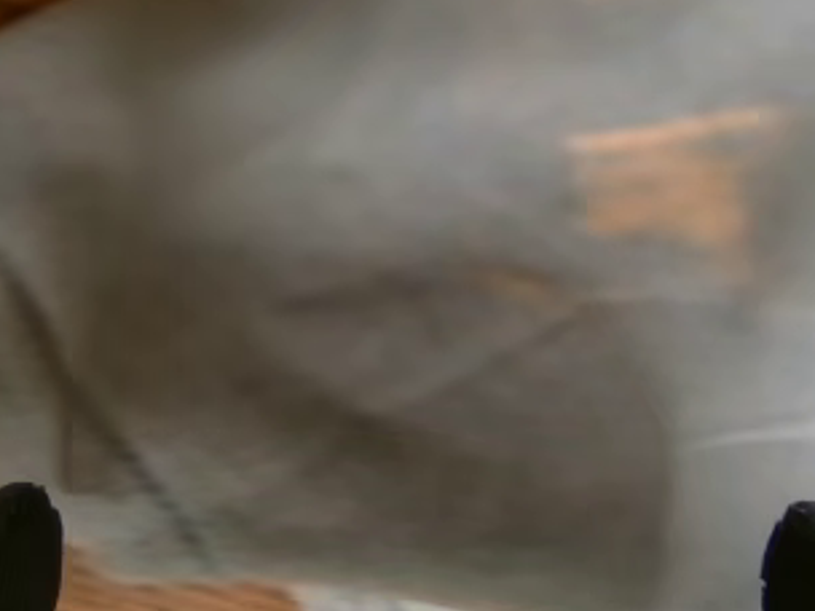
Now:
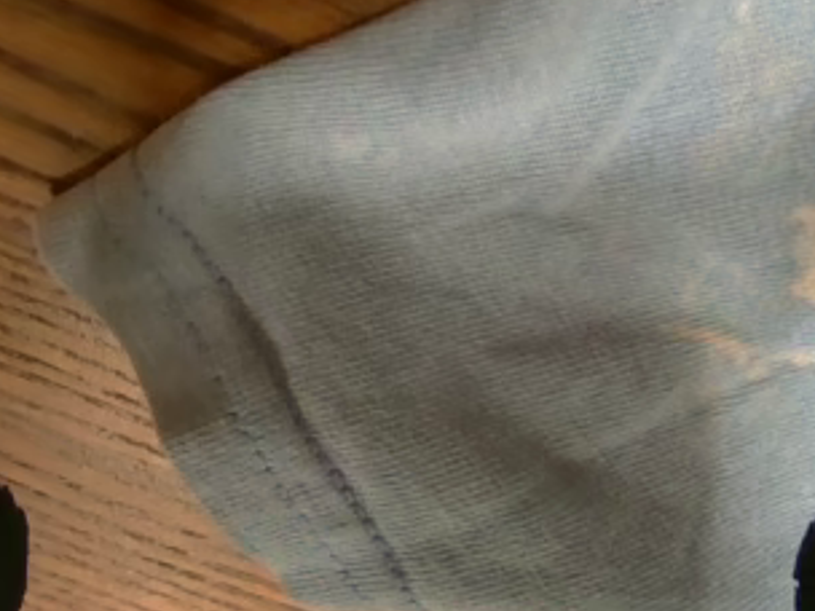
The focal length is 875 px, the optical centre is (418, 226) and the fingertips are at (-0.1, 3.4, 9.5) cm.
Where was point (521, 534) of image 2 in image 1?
[315, 493]
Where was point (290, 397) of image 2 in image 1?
[68, 369]
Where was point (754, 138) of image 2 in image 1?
[516, 67]
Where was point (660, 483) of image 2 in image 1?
[466, 434]
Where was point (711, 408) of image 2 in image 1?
[514, 354]
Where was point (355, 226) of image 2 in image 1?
[119, 190]
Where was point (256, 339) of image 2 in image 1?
[31, 313]
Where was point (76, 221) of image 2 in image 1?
out of view
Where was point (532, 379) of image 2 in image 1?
[319, 335]
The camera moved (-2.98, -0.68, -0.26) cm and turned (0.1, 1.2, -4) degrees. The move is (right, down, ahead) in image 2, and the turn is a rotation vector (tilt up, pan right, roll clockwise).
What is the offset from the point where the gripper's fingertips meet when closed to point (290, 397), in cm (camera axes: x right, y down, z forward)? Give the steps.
Same point in image 1: (68, 369)
Lens distortion: small
Without the rotation = (68, 369) rotated by (-0.1, -1.2, 4) degrees = (37, 346)
Disparity in x = 37 - 290 = -253 px
Pixels from centre = 37 - 418 = -381 px
Depth = (focal length * move right - pixels from centre * move ahead) / disparity = (875 * (-2.98) - (-381) * (-0.26)) / (-253) = (-2607.5 - 99.06) / (-253) = -2706.56 / (-253) = 10.7 cm
Right of the camera = (x - centre x) * depth / focal length = (290 - 418) * 10.7 / 875 = -1.6 cm
Down from the camera = (y - centre y) * depth / focal length = (397 - 226) * 10.7 / 875 = 2.1 cm
From the fingertips = (right, down, depth) - fingertips = (-1.6, 2.1, 10.7) - (-0.1, 3.4, 9.5) = (-1.5, -1.3, 1.2) cm
Would closing now pinch that exact spot? no
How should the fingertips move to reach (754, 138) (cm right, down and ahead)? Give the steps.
Same point in image 1: (516, 67)
Lens distortion: small
Without the rotation = (516, 67) rotated by (-0.1, -1.2, 4) degrees = (508, 75)
Disparity in x = 508 - 754 = -246 px
Pixels from centre = 508 - 418 = 90 px
Depth = (focal length * move right - pixels from centre * move ahead) / disparity = (875 * (-2.98) - 90 * (-0.26)) / (-246) = (-2607.5 - (-23.4)) / (-246) = -2584.1 / (-246) = 10.5 cm
Right of the camera = (x - centre x) * depth / focal length = (754 - 418) * 10.5 / 875 = 4.0 cm
Down from the camera = (y - centre y) * depth / focal length = (138 - 226) * 10.5 / 875 = -1.1 cm
From the fingertips = (right, down, depth) - fingertips = (4.0, -1.1, 10.5) - (-0.1, 3.4, 9.5) = (4.1, -4.5, 1.0) cm
Would closing now pinch that exact spot? no
